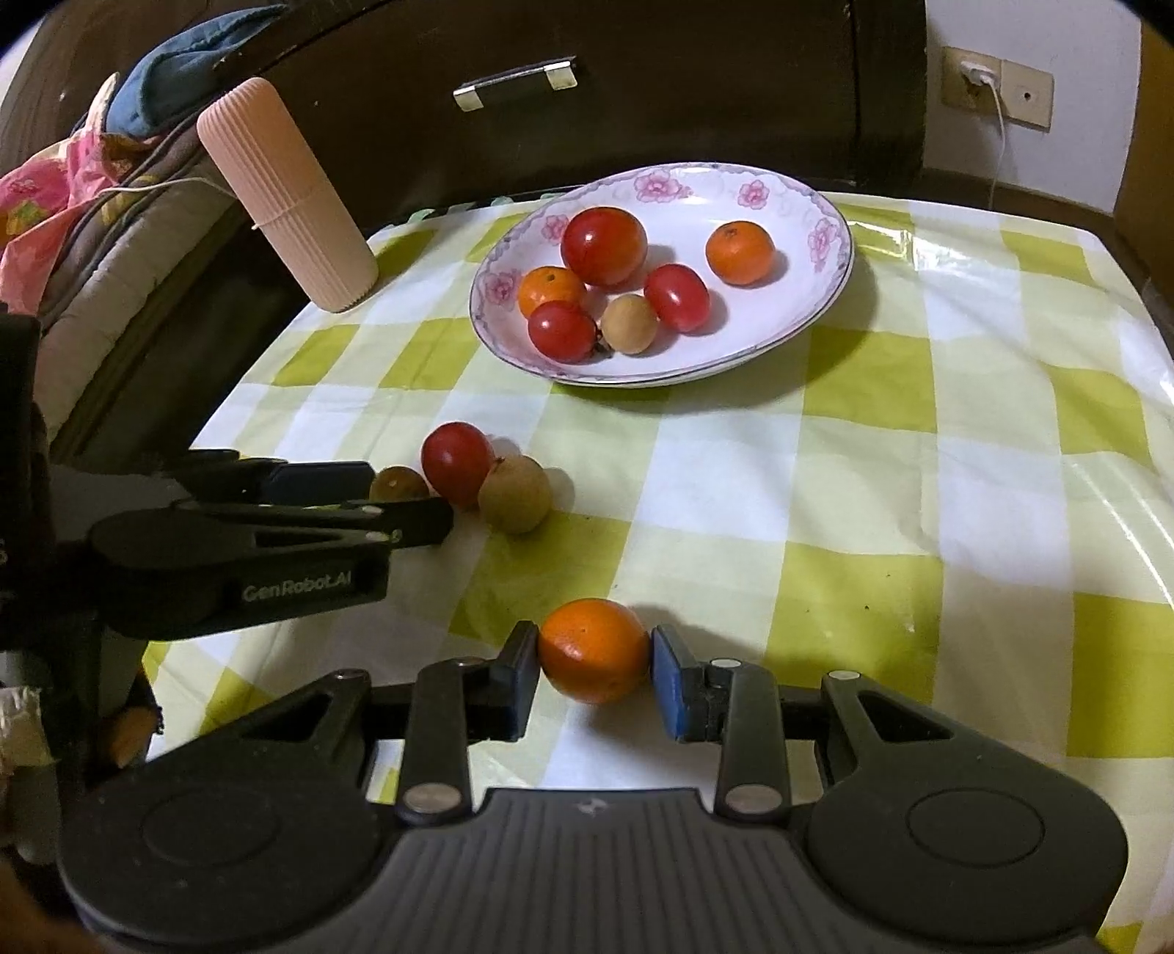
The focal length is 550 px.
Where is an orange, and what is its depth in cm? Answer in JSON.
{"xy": [593, 649], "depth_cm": 13.1}
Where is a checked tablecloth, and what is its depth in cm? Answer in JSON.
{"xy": [916, 514], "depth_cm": 16.7}
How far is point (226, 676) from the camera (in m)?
0.21
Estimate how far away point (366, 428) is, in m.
0.27
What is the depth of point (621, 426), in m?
0.23
